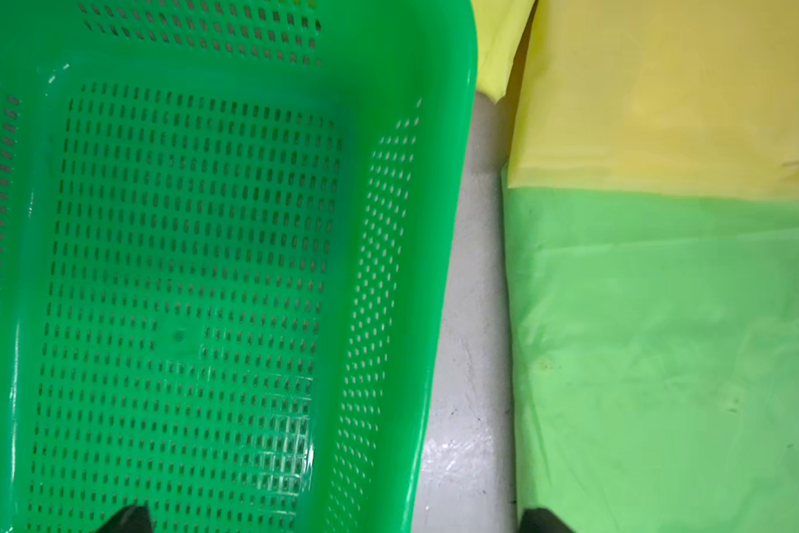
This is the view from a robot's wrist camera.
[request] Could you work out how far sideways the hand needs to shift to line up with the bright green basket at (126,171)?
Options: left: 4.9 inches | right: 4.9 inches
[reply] left: 4.9 inches
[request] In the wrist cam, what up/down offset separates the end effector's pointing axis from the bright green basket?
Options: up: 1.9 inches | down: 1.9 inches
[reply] up: 1.9 inches
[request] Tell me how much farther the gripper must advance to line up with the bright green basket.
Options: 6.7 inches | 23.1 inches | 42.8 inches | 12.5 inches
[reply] 6.7 inches
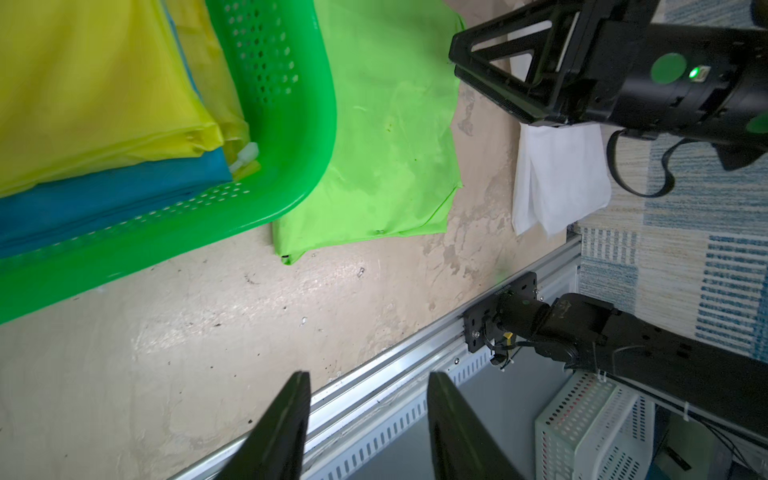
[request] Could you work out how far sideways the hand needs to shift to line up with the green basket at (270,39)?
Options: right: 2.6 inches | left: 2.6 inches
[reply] left: 2.6 inches
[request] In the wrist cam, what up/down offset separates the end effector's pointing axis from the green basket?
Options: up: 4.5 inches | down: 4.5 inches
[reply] up: 4.5 inches
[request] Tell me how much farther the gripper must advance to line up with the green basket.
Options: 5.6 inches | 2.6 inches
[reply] 5.6 inches
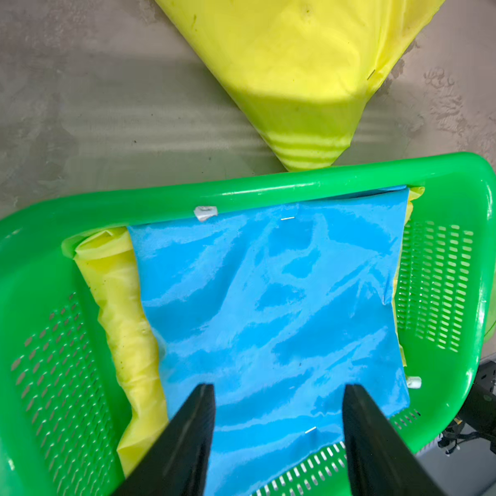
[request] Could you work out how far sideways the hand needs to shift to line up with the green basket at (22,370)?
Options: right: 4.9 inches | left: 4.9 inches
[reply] left: 4.9 inches
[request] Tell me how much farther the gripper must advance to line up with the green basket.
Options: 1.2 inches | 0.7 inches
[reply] 1.2 inches
